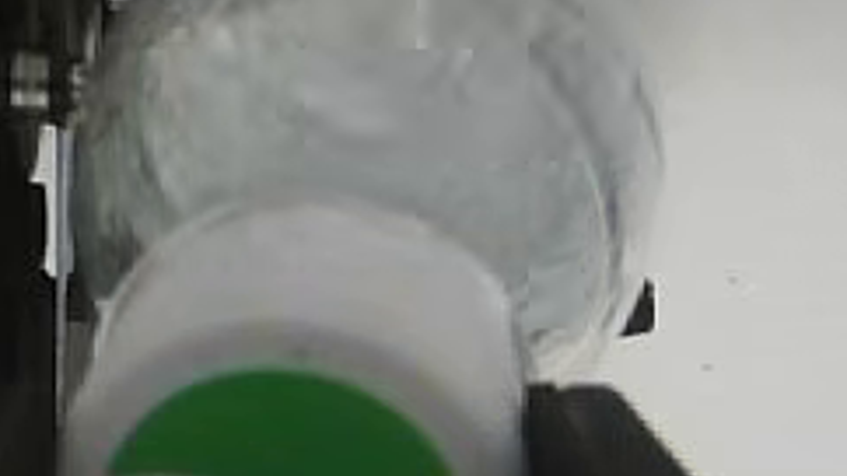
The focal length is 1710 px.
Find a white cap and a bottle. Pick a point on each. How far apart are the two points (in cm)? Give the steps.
White cap: at (292, 435), depth ≈ 10.7 cm
Bottle: at (369, 148), depth ≈ 15.7 cm
Gap across the image ≈ 1.9 cm
Depth gap = 15.7 − 10.7 = 5.0 cm
Distance = √(gap across the image² + depth gap²) = √(1.9² + 5.0²) = 5.3 cm
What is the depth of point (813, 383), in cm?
29.3
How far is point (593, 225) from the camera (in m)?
0.17
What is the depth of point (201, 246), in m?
0.12
